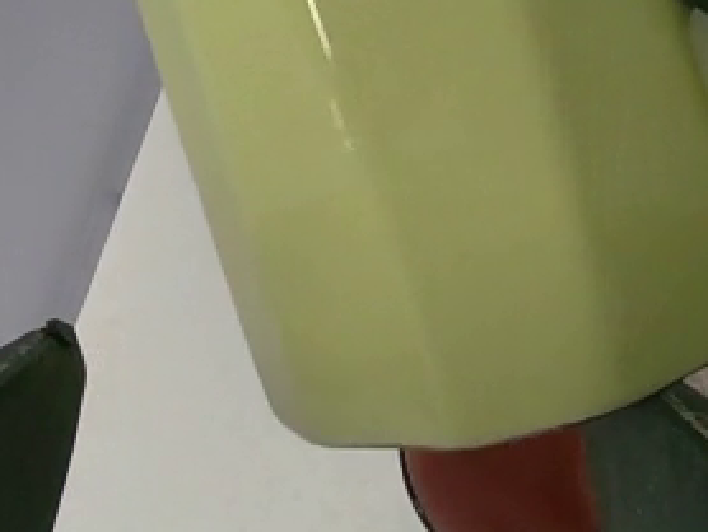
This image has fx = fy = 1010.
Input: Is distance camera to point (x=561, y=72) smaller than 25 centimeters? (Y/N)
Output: Y.
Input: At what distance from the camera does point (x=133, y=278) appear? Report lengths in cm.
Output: About 64.1 centimeters.
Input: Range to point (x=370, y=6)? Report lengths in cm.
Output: Roughly 11.1 centimeters from the viewpoint.
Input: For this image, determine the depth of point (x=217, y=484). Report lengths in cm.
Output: Maybe 54.3 centimeters.
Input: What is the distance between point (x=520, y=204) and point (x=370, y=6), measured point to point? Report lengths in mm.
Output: Straight line: 28 millimeters.
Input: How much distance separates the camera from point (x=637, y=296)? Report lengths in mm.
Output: Depth: 116 millimeters.
